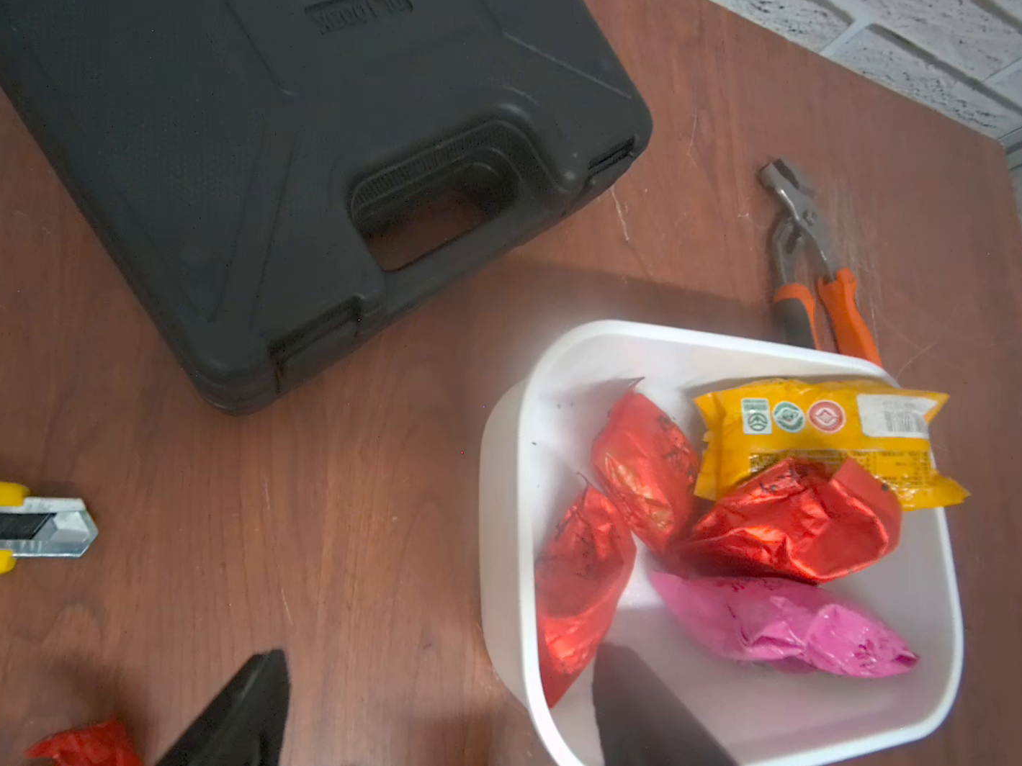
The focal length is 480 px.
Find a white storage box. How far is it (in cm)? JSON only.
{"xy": [789, 722], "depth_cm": 20.6}
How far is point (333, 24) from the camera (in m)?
0.185
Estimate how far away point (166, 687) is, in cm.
18.2
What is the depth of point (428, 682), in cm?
21.2
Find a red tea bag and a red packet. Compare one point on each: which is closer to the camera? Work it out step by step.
Red tea bag: pixel (587, 556), depth ≈ 21.8 cm
Red packet: pixel (644, 458), depth ≈ 24.1 cm
Depths: 21.8 < 24.1
Closer to the camera: red tea bag
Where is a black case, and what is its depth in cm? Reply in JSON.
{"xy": [250, 98], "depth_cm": 16.8}
